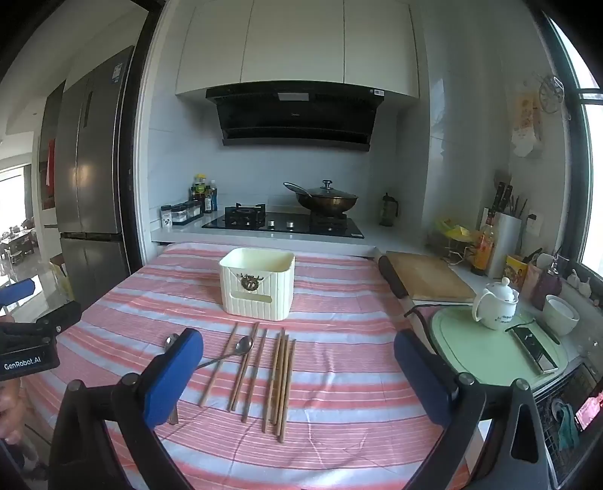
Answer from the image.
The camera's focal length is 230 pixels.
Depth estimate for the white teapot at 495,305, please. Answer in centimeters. approximately 34.0 cm
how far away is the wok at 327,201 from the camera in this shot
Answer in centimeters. approximately 104.1 cm
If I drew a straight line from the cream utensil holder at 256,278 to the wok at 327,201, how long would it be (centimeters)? approximately 67.6 cm
